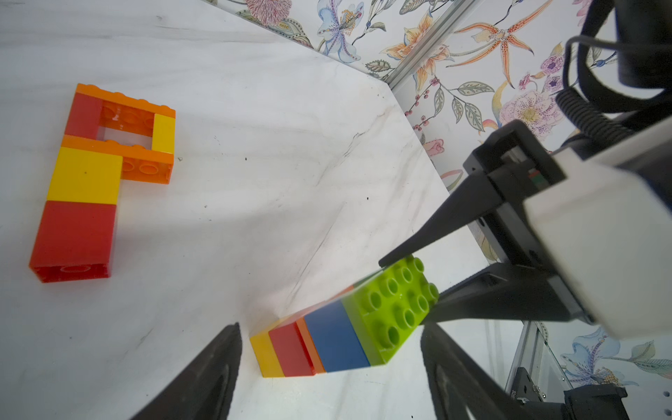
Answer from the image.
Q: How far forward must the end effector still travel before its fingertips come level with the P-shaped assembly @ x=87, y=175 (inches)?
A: 3.5 in
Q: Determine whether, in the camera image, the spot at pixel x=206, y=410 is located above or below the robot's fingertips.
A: below
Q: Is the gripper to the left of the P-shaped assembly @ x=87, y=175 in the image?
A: no
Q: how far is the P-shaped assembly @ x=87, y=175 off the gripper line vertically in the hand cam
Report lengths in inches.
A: 1.3 in up
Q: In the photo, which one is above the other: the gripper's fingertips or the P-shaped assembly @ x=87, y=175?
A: the P-shaped assembly @ x=87, y=175
